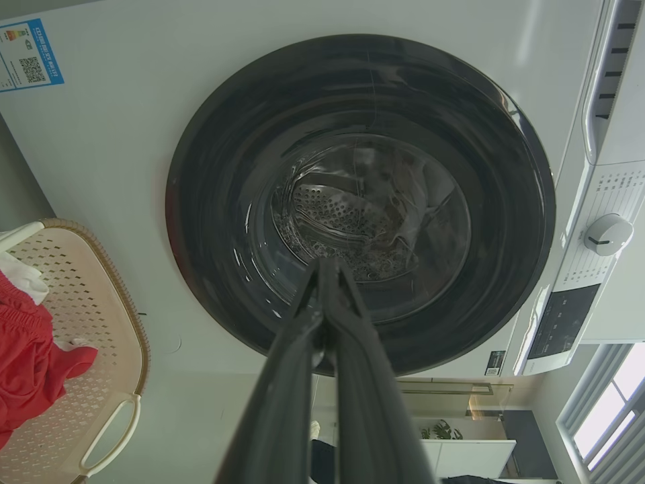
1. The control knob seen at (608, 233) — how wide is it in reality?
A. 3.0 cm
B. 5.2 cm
B. 5.2 cm
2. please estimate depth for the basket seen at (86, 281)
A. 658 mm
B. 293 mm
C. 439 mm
C. 439 mm
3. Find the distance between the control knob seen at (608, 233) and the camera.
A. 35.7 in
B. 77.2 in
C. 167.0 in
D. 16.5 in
D. 16.5 in
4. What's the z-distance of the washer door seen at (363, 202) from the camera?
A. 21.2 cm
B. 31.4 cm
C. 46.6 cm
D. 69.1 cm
C. 46.6 cm
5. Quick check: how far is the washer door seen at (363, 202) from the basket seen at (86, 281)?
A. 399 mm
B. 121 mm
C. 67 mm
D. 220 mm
A. 399 mm
